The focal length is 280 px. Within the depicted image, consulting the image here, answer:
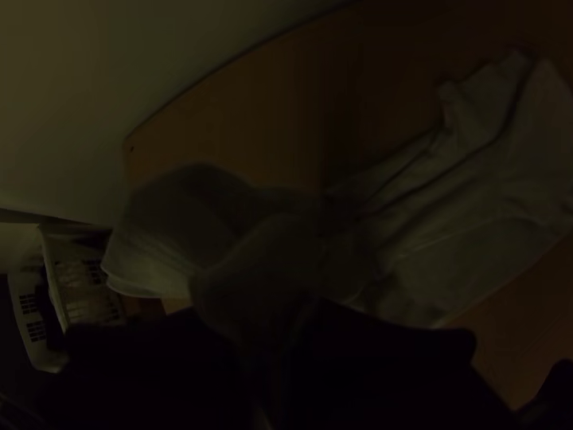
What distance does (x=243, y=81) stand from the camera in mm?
339

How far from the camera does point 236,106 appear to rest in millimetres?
338

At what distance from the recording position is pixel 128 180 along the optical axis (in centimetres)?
39.0

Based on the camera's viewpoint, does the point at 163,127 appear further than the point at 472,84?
Yes

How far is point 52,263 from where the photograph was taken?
513 mm

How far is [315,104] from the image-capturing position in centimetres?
30.7

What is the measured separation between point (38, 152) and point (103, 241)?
566mm

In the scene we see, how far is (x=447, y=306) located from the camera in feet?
0.811

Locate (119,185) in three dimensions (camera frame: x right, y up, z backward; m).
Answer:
(-0.384, 0.071, -0.552)

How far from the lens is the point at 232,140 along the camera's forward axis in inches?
13.24

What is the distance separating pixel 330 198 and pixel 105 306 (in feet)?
2.441

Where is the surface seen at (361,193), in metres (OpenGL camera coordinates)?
(0.079, 0.023, -0.281)

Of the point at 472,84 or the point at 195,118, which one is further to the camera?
the point at 195,118

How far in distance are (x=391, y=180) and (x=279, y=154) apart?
0.428 ft

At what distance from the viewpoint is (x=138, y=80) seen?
0.308 m

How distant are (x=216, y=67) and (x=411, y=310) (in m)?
0.409

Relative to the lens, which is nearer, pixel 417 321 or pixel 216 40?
pixel 417 321
